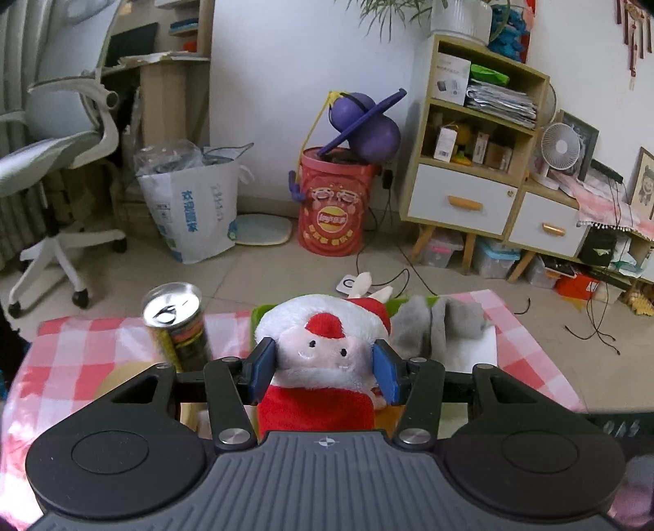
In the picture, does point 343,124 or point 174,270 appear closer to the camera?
point 343,124

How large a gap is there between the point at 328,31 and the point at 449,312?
1076 millimetres

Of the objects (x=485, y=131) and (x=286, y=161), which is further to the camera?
(x=286, y=161)

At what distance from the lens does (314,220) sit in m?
1.047

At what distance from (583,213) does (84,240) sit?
1.878m

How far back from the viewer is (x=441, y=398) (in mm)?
75

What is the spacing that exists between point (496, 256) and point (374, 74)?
81.0cm

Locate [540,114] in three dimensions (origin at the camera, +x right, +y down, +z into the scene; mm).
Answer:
(673, -507, 681)

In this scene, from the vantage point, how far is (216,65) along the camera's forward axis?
949 millimetres

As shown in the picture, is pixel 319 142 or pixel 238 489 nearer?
pixel 238 489

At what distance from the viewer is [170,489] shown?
40 millimetres

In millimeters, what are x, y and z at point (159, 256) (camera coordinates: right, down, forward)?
(-614, -71, 1007)

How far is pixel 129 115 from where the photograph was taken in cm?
78.8

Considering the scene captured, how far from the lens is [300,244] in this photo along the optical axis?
115.7 cm

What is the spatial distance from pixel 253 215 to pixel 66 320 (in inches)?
39.13

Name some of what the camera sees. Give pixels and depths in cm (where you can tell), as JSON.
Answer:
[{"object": "office chair", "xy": [61, 163]}, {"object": "Santa plush toy", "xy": [322, 343], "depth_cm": 13.5}, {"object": "white sack", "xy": [196, 208], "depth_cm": 91.3}, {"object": "drink can", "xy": [176, 322], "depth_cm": 21.0}, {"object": "green basket", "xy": [261, 312]}, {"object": "red bucket", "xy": [335, 204], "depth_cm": 99.0}]

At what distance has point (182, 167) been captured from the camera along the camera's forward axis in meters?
0.882

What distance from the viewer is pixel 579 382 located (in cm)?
69.7
